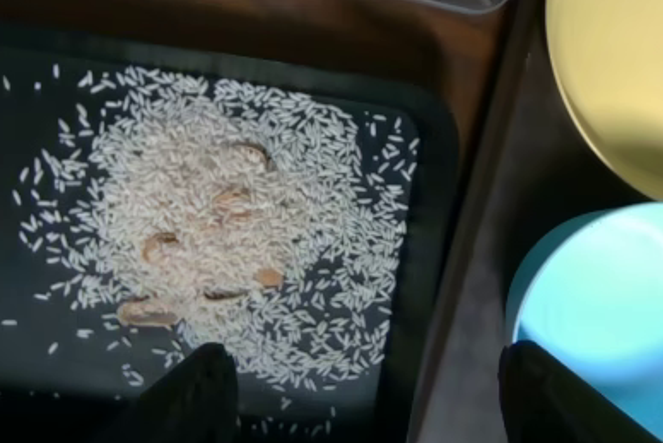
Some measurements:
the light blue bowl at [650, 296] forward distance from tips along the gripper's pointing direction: 5.8 inches
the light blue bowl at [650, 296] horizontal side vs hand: Right
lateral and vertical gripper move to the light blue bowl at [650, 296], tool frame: Right by 5.6 inches, then down by 4.0 inches
